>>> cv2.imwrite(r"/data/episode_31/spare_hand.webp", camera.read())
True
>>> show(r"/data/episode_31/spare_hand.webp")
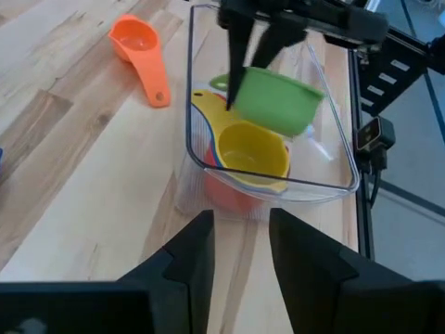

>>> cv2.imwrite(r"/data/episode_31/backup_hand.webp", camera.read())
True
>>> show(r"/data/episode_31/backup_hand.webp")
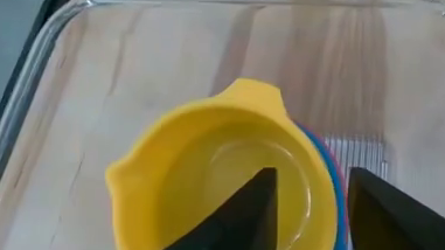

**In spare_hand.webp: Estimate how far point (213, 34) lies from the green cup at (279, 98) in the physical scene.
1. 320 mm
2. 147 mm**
1. 320 mm

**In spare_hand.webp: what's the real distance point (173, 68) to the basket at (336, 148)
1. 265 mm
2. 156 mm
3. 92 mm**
1. 265 mm

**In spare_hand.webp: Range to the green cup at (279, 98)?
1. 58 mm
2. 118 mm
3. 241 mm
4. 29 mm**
3. 241 mm

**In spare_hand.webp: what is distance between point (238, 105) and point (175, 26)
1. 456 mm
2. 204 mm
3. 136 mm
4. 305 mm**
4. 305 mm

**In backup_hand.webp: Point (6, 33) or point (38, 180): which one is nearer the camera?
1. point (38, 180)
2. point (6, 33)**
1. point (38, 180)

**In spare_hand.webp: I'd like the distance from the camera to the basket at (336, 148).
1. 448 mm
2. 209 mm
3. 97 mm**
1. 448 mm

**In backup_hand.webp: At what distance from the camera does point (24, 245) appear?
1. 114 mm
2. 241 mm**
2. 241 mm

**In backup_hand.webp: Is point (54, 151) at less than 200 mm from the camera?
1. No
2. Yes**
1. No

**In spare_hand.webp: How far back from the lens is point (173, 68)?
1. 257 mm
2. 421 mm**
2. 421 mm

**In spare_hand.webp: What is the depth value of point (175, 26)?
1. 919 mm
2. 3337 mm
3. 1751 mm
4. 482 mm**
4. 482 mm

